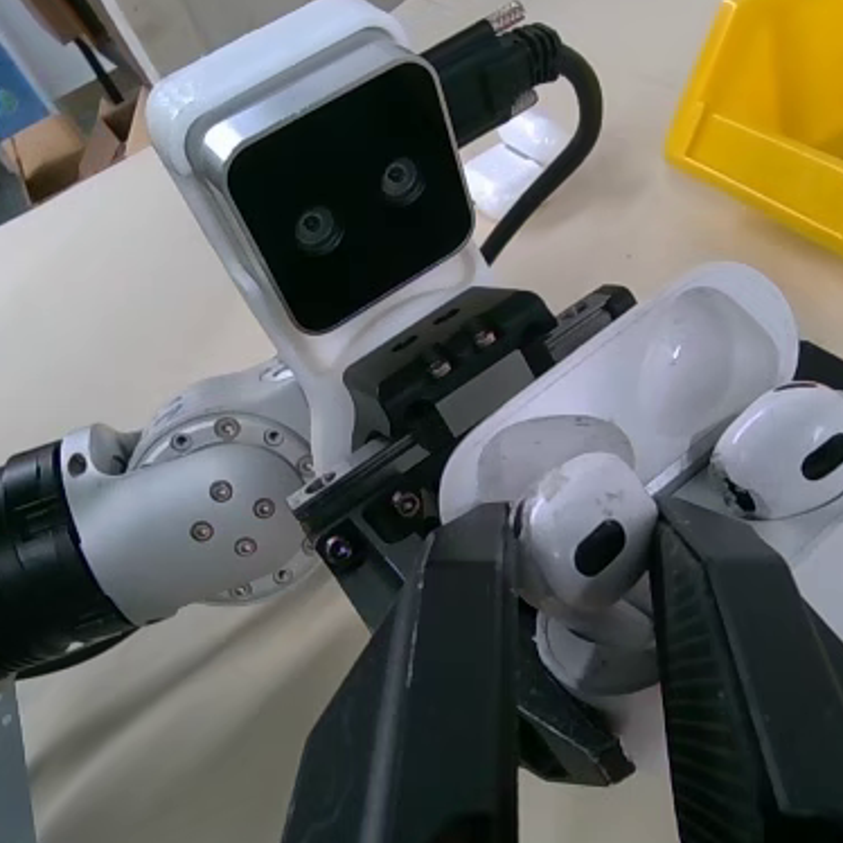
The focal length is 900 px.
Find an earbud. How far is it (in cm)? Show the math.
Pixel: (790, 456)
Opposite edges: (760, 396), (815, 507)
Apparent size = √((815 - 760)² + (507 - 396)²) = 124 px
Actual size ≈ 1.5 cm
Depth = focal length · actual size / apparent size = 900 · 1.5 / 124 = 10.9 cm
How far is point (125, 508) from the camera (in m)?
0.23
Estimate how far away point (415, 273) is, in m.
0.18
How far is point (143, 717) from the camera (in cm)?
28.7
